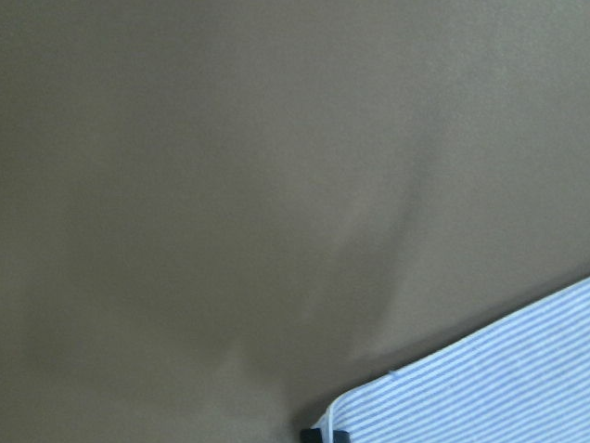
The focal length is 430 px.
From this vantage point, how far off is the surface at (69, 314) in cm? 14.5cm
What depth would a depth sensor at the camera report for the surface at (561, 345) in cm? 16.5cm
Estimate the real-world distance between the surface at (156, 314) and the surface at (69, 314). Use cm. 2.8cm
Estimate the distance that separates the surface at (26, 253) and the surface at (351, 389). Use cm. 12.2cm
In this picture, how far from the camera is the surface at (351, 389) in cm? 15.8cm
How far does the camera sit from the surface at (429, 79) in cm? 15.8cm
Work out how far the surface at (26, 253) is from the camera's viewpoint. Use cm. 14.2cm
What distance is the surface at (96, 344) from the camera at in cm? 14.6cm
